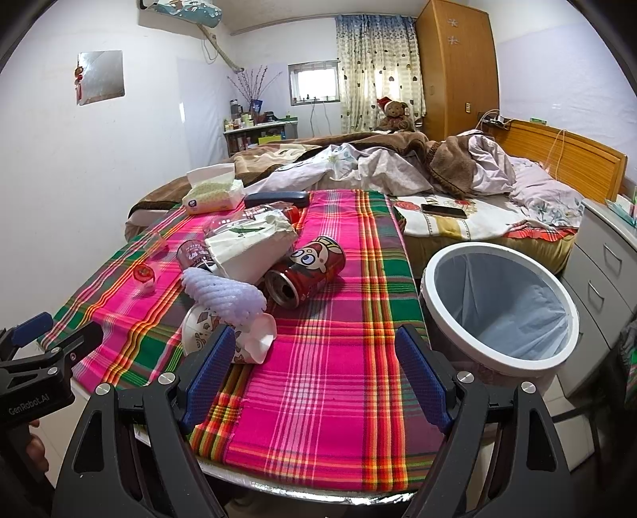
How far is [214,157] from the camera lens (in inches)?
85.10

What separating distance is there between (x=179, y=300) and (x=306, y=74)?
9.587ft

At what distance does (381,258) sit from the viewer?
0.33m

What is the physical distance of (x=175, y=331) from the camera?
238 mm

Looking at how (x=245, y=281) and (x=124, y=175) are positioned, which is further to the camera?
(x=124, y=175)

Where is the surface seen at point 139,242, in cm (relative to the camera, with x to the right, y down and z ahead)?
(-39.0, -5.0, 45.3)

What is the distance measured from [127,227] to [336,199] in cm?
82.5

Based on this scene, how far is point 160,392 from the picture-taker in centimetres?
6.1

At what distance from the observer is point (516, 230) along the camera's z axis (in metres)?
0.59

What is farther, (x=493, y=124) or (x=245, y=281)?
(x=493, y=124)

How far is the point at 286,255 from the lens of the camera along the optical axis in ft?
0.83

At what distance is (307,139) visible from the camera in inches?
66.52

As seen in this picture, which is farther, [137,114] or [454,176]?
[137,114]

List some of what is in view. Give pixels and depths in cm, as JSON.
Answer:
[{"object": "bin", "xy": [498, 359], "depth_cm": 16.2}]

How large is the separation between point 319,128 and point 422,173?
2051 millimetres

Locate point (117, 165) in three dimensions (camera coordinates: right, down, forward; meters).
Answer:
(-1.238, -0.630, 1.102)

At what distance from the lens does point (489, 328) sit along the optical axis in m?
0.33

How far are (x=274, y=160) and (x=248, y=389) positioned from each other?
4.233 ft
